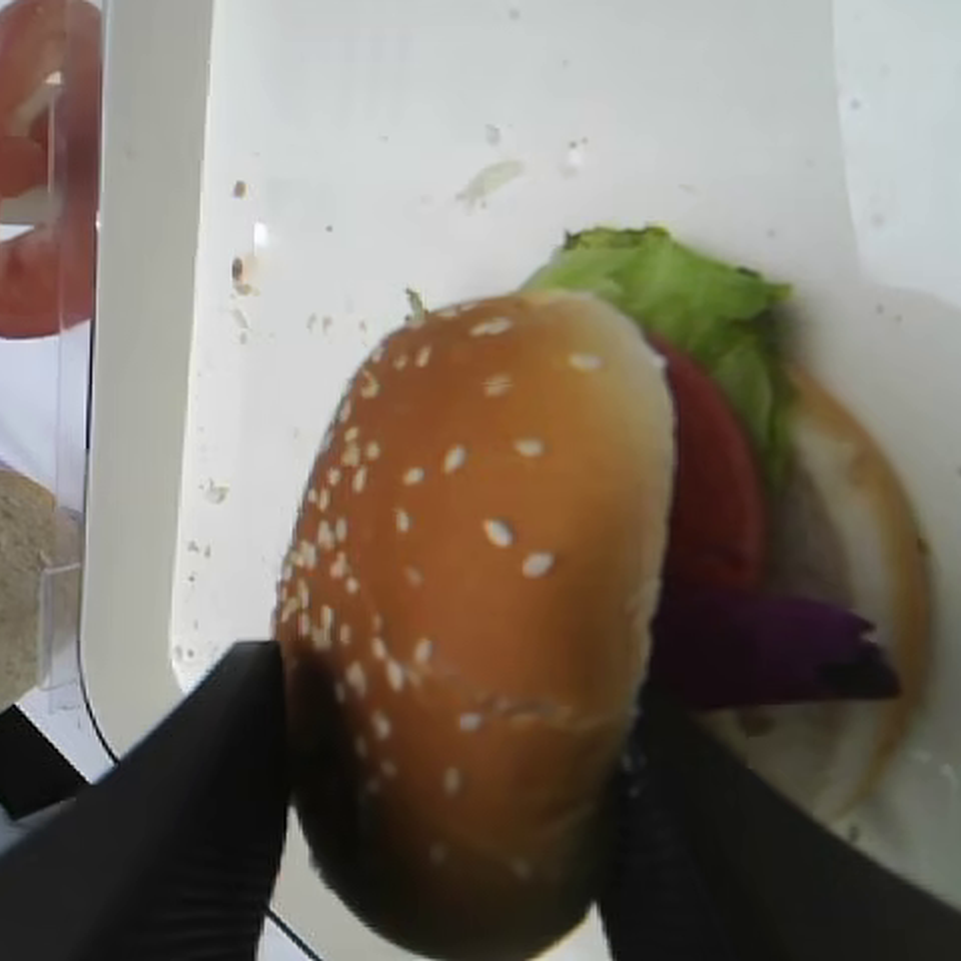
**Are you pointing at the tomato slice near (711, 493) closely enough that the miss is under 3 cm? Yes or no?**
no

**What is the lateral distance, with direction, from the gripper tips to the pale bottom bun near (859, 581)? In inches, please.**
2.3 in right

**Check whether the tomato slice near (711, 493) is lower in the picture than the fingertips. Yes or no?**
no

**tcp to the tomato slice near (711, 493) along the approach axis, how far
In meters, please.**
0.022 m

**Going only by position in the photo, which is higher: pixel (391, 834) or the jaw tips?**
the jaw tips

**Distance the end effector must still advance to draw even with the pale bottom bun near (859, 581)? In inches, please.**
0.8 in

